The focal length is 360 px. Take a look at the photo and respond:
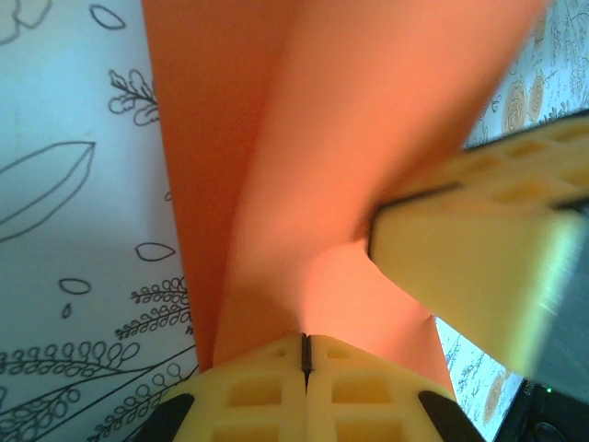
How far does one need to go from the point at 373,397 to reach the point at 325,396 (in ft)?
0.05

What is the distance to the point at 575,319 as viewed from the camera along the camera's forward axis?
6.3 centimetres

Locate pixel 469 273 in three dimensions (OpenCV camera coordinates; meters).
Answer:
(0.034, 0.010, 0.070)

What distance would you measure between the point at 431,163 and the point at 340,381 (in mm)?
64

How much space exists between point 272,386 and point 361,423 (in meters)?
0.02

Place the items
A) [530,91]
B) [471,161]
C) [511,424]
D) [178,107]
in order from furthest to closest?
[511,424], [530,91], [471,161], [178,107]

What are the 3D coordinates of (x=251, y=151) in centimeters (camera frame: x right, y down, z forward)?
(-0.9, -1.4, 7.3)

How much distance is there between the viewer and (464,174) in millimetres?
91

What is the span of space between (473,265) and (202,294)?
0.05 metres

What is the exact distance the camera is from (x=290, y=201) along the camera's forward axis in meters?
0.08

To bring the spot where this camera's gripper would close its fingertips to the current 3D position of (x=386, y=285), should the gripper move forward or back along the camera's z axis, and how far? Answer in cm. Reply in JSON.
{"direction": "forward", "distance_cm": 2.2}

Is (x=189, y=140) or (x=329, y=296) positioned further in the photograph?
(x=329, y=296)

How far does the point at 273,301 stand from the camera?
82 mm

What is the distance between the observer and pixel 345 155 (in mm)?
83

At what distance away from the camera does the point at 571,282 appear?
0.06 metres

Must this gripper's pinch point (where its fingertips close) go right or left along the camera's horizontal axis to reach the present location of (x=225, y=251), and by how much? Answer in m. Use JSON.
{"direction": "left", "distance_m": 0.017}

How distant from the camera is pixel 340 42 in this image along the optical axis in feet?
0.25

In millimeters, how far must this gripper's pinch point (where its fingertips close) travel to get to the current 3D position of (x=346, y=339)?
20

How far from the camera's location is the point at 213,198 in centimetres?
6.9

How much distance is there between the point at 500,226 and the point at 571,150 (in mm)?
33

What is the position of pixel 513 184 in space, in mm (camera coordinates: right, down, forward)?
(45, -8, 75)

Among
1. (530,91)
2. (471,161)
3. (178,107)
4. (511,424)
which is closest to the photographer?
(178,107)

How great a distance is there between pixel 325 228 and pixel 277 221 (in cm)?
1.5

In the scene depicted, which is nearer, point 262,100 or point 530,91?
point 262,100

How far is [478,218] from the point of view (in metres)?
0.07

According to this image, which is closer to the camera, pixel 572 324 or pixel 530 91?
pixel 572 324

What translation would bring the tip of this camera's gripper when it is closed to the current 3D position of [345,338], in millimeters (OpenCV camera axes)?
(13, 1, 14)
